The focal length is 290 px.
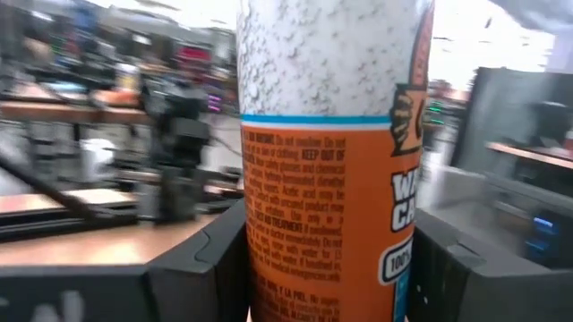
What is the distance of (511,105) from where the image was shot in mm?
2888

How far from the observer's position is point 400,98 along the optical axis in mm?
61

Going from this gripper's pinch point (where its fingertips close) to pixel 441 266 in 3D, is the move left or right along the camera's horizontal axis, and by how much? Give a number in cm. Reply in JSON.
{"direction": "right", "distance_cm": 2.4}

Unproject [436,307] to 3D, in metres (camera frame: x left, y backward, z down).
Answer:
(-0.034, -0.066, 0.033)

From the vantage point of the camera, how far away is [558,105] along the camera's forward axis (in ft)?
8.528

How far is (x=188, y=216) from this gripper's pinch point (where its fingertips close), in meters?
0.555

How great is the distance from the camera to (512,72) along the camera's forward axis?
9.450 feet

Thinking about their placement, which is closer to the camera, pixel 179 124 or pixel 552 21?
pixel 179 124

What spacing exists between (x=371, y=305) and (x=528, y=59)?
425.8 cm

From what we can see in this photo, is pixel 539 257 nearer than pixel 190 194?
No

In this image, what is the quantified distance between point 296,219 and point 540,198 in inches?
120.92

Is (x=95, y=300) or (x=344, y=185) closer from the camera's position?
(x=95, y=300)

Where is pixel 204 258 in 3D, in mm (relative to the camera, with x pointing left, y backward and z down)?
(17, -61, 20)

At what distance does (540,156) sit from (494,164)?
0.446 metres

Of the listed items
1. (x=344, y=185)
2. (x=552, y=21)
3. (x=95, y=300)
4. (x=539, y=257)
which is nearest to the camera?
(x=95, y=300)

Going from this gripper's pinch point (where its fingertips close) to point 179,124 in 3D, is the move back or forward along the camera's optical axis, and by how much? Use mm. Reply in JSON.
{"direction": "forward", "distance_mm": 336}

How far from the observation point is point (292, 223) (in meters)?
0.065

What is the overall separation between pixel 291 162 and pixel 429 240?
0.127 feet

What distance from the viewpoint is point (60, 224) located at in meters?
0.503

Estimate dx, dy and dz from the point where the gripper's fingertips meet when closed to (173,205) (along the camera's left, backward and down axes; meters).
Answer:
(0.239, -0.474, 0.068)

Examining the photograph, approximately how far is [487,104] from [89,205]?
3.585 meters

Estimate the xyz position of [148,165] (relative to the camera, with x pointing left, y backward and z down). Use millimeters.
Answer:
(207, -433, 4)

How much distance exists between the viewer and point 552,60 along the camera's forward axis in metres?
3.103

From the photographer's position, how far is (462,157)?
3178mm

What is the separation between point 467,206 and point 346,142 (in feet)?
11.013

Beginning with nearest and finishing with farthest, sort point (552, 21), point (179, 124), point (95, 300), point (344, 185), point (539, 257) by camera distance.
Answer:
1. point (95, 300)
2. point (344, 185)
3. point (179, 124)
4. point (539, 257)
5. point (552, 21)

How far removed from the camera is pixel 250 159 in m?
0.071
